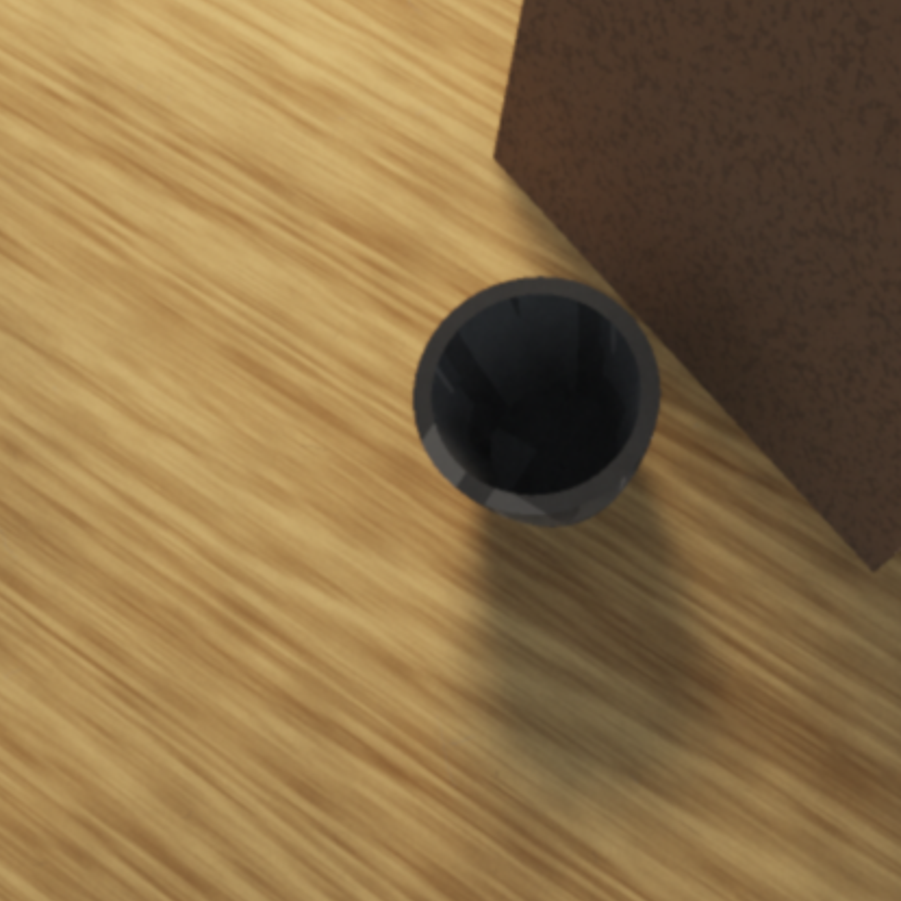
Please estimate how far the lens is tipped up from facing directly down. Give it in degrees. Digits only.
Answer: 18
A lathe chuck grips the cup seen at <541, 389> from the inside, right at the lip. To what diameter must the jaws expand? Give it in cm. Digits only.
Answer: 3.8
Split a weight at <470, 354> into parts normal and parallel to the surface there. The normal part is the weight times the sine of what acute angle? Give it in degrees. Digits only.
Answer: 8
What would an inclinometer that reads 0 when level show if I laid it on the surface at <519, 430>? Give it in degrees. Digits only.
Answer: 0
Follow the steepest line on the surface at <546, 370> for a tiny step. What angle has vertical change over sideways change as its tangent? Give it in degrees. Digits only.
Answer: 79
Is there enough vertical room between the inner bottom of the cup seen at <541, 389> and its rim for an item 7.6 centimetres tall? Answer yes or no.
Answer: no
